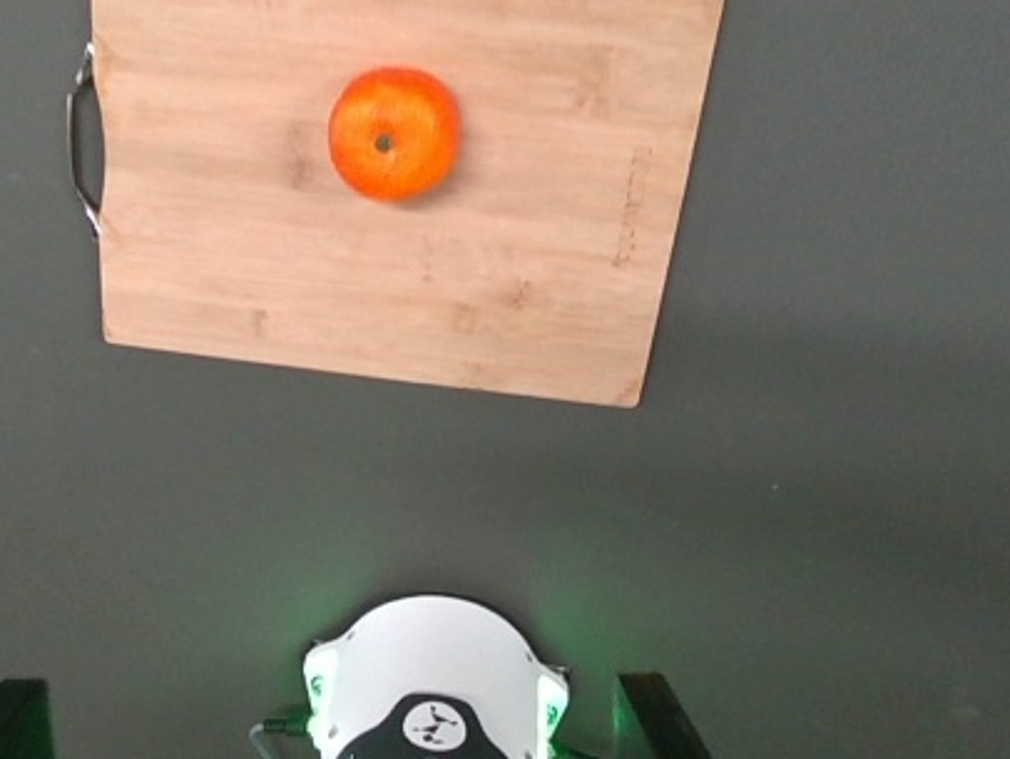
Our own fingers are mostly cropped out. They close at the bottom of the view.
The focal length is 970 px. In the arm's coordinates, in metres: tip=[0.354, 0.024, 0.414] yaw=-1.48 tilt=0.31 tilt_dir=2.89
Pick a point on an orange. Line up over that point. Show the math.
Orange: at (394, 120)
Spot straight below the gripper: (457, 212)
Error right in the picture: about -0.028 m
Error up in the picture: about 0.057 m
Picture right, in the arm's axes = (cos(yaw), sin(yaw)) = (cos(-1.48), sin(-1.48)) = (0.091, -0.996)
Picture up, in the arm's axes = (-sin(yaw), cos(yaw)) = (0.996, 0.091)
Move = error right * picture right + error up * picture up = -0.028 * (0.091, -0.996) + 0.057 * (0.996, 0.091) = (0.054, 0.033) m
New position = tip + move = (0.354, 0.024) + (0.054, 0.033) = (0.408, 0.057) m
Length of the move = sqrt(0.054^2 + 0.033^2) = 0.063 m
Already lined up (within 0.02 m)? 0.063 >= 0.02, so no
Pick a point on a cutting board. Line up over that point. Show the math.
Cutting board: at (516, 277)
Spot straight below the gripper: (457, 212)
Error right in the picture: about 0.034 m
Error up in the picture: about -0.038 m
Picture right, in the arm's axes = (cos(yaw), sin(yaw)) = (cos(-1.48), sin(-1.48)) = (0.091, -0.996)
Picture up, in the arm's axes = (-sin(yaw), cos(yaw)) = (0.996, 0.091)
Move = error right * picture right + error up * picture up = 0.034 * (0.091, -0.996) + (-0.038) * (0.996, 0.091) = (-0.035, -0.037) m
New position = tip + move = (0.354, 0.024) + (-0.035, -0.037) = (0.319, -0.013) m
Length of the move = sqrt((-0.035)^2 + (-0.037)^2) = 0.051 m
Already lined up (within 0.02 m)? 0.051 >= 0.02, so no
